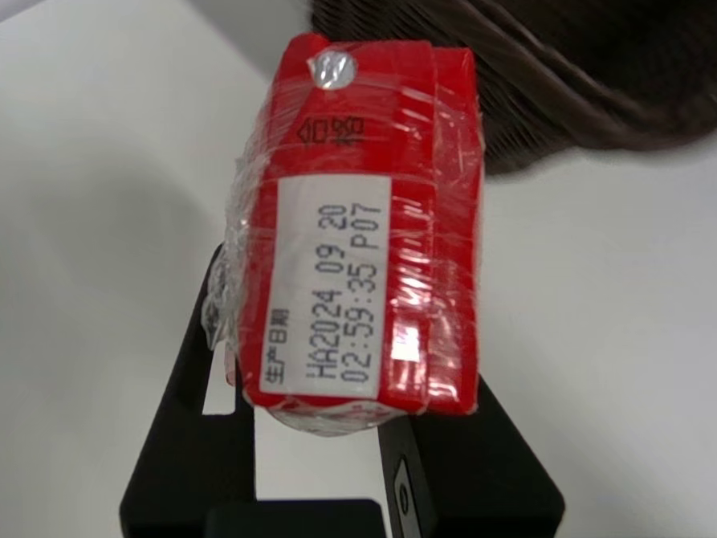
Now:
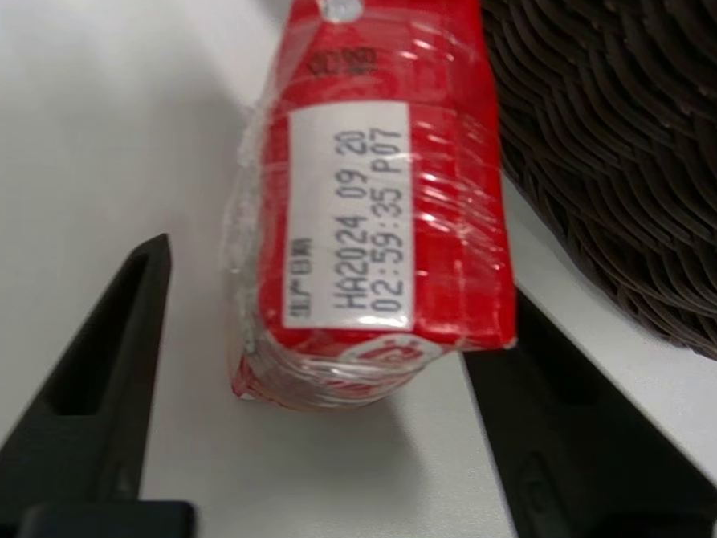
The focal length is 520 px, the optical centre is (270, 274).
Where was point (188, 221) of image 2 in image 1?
[195, 163]
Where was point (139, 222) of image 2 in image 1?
[167, 168]
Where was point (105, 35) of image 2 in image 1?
[123, 65]
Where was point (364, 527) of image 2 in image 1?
hidden
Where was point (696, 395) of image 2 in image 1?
[508, 211]
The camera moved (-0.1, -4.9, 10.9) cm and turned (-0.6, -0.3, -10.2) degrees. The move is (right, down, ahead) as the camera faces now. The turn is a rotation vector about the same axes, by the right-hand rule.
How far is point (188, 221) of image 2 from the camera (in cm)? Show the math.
Match in image 1: (195, 163)
Lens distortion: small
With the camera's turn undone = (195, 163) rotated by (0.6, 0.3, 10.2) degrees = (219, 146)
Shift in y = 146 − 221 = -75 px
Pixels from centre = 146 − 274 = -128 px
Depth = (focal length × move down − pixels from centre × move ahead) ÷ shift = (520 × (-4.9) − (-128) × 10.9) ÷ (-75) = (-2548 − (-1395.2)) ÷ (-75) = -1152.8 ÷ (-75) = 15.4 cm
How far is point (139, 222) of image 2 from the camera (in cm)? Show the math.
Match in image 1: (167, 168)
Lens distortion: small
With the camera's turn undone = (167, 168) rotated by (0.6, 0.3, 10.2) degrees = (190, 146)
Shift in y = 146 − 222 = -76 px
Pixels from centre = 146 − 274 = -128 px
Depth = (focal length × move down − pixels from centre × move ahead) ÷ shift = (520 × (-4.9) − (-128) × 10.9) ÷ (-76) = (-2548 − (-1395.2)) ÷ (-76) = -1152.8 ÷ (-76) = 15.2 cm
